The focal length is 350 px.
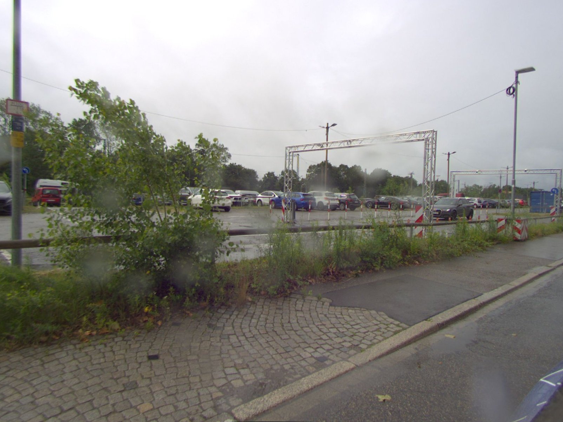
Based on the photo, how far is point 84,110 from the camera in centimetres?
378

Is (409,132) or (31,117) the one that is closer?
(31,117)

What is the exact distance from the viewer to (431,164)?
11.3 m

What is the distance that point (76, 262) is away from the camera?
4.00 meters

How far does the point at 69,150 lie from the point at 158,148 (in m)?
1.19

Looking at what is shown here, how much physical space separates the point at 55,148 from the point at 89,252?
1.60m

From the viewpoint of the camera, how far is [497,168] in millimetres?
26333

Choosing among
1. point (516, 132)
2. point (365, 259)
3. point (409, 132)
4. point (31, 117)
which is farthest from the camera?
point (516, 132)

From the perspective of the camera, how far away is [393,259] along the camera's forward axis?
7472 mm

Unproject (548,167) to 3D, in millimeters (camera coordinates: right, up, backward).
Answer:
(18002, 2795, -24136)

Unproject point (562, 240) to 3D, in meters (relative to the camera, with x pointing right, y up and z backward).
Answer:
(10.69, -1.07, -13.64)

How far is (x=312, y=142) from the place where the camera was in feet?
50.8

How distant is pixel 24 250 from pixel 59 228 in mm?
1256

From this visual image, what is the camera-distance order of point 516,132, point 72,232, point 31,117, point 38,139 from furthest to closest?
point 516,132
point 31,117
point 72,232
point 38,139

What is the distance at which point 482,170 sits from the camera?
2684 centimetres

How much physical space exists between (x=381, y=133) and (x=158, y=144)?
9.85 m

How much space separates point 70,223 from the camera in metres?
4.28

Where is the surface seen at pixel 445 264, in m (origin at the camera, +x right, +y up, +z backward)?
(3.78, -1.19, -8.18)

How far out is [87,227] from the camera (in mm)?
4376

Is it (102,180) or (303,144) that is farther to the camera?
(303,144)

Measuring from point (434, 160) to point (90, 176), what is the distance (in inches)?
409

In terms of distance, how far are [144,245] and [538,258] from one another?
1006 cm
